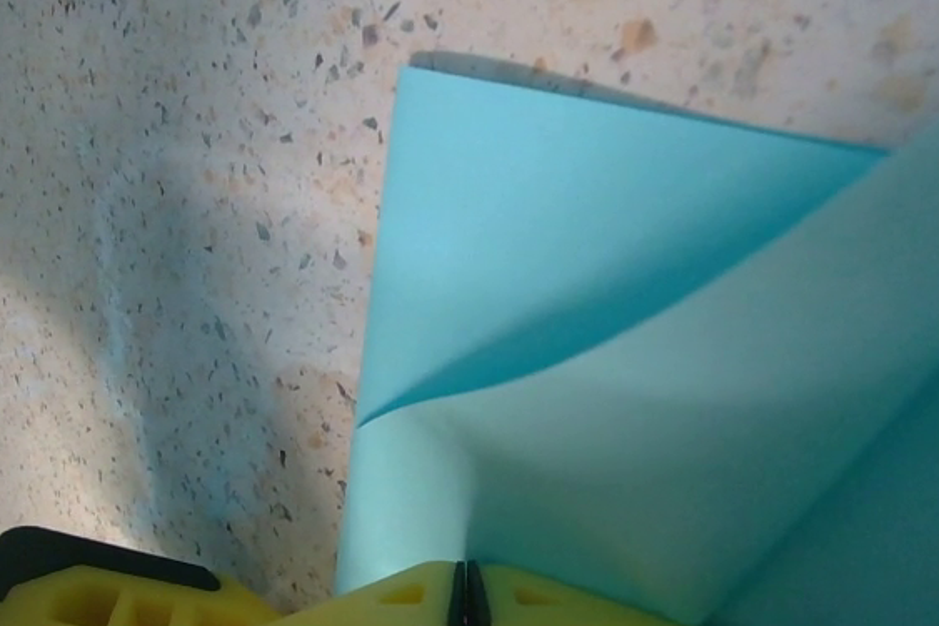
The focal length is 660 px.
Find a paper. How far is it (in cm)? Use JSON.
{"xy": [651, 326], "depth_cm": 6.7}
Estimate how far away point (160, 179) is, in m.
0.14
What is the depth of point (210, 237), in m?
0.13
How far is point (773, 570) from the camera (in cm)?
6.5
